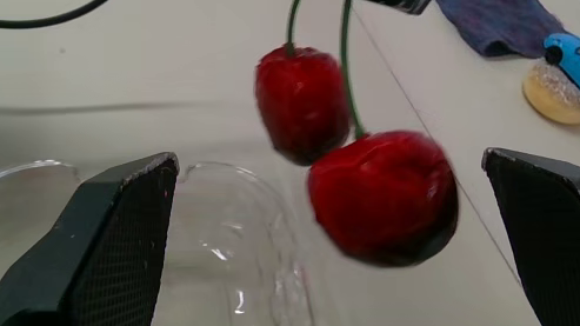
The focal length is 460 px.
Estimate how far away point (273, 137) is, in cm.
11.1
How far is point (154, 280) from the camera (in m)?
0.084
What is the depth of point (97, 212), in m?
0.068
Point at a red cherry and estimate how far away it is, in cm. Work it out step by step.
Pixel: (384, 200)
Opposite edges: (327, 231), (451, 169)
Span in pixels = sqrt((451 - 327)**2 + (231 - 169)**2) = 139 px
Real span ~ 2.6 cm
Distance = focal length * real span / span in pixels = 460 * 2.6 / 139 = 8.6 cm
